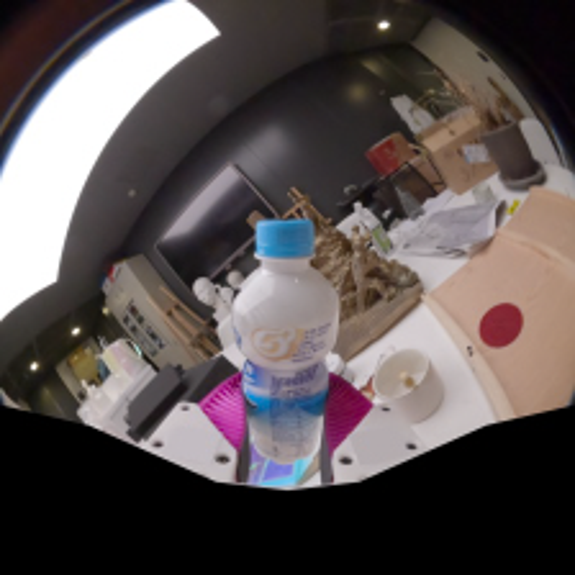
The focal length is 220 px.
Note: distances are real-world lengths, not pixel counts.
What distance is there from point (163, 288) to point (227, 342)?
6.172 ft

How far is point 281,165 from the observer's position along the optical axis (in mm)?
2430

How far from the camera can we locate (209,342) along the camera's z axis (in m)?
3.318

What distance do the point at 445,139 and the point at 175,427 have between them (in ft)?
3.626

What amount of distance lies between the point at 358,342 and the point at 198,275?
9.852ft

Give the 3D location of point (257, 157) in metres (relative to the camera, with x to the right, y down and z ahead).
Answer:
(-0.382, -1.585, 2.429)

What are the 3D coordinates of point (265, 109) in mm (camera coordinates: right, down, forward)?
(-296, -2252, 2165)

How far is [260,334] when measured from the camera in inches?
3.40

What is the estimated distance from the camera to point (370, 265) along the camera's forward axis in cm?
48.7

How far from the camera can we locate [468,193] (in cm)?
61.3

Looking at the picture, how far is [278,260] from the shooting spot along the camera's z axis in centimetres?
8.9

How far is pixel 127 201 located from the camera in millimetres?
2328

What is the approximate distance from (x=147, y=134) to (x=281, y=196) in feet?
5.881

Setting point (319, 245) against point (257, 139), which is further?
point (257, 139)

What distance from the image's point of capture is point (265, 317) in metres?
0.085

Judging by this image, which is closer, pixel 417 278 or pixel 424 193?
pixel 417 278

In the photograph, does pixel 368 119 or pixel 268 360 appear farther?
pixel 368 119
